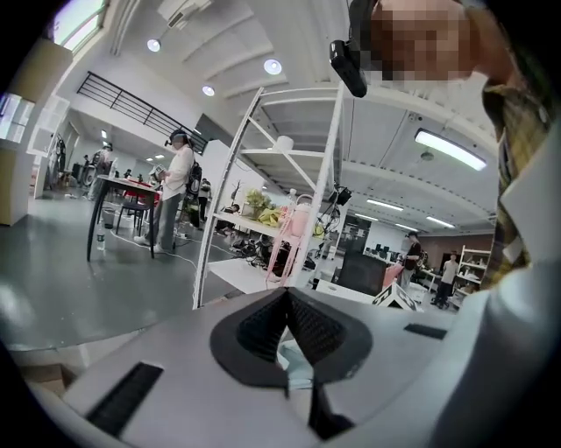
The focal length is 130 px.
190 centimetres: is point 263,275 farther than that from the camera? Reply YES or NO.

NO.

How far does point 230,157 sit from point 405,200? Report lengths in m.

roughly 5.083 metres

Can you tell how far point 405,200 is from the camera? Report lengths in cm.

Depth: 338.7 centimetres.

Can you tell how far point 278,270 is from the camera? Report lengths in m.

That's 0.893 metres.

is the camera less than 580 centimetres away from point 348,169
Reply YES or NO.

YES.

